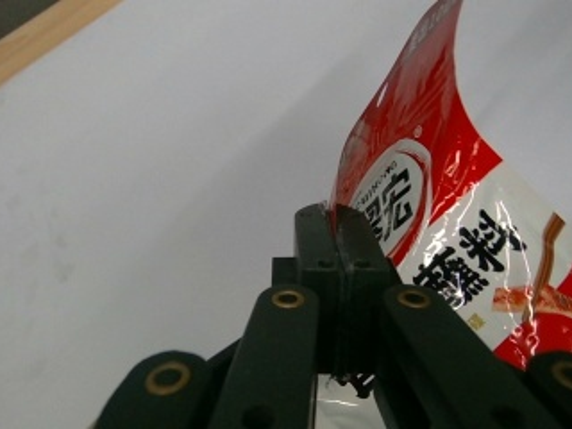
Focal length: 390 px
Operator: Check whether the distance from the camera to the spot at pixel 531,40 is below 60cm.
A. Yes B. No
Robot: A. Yes
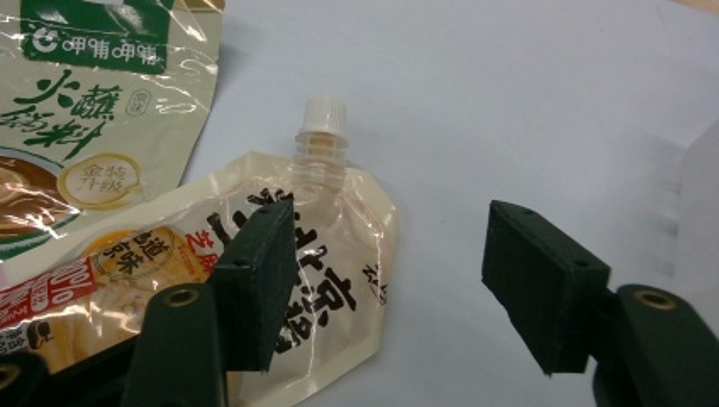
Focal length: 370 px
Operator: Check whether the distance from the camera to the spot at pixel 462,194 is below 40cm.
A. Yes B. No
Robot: A. Yes
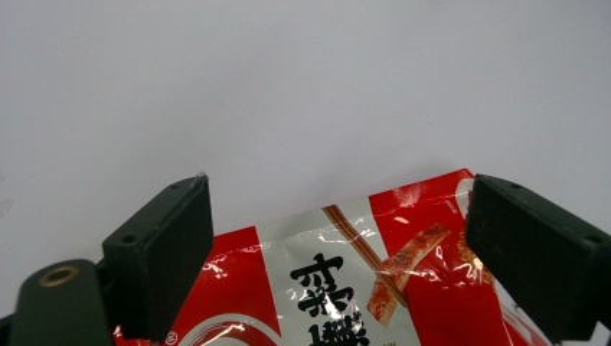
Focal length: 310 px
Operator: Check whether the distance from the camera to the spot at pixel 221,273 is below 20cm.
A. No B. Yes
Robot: B. Yes
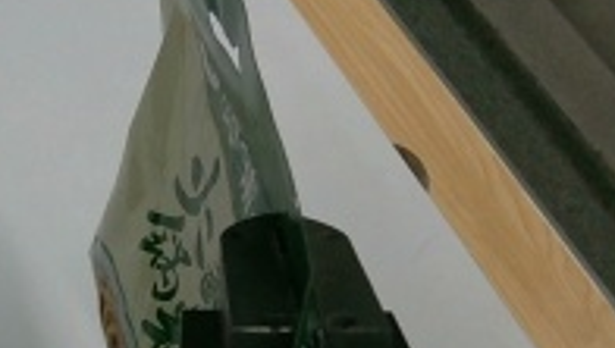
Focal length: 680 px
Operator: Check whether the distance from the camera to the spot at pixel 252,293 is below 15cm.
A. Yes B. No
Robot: A. Yes
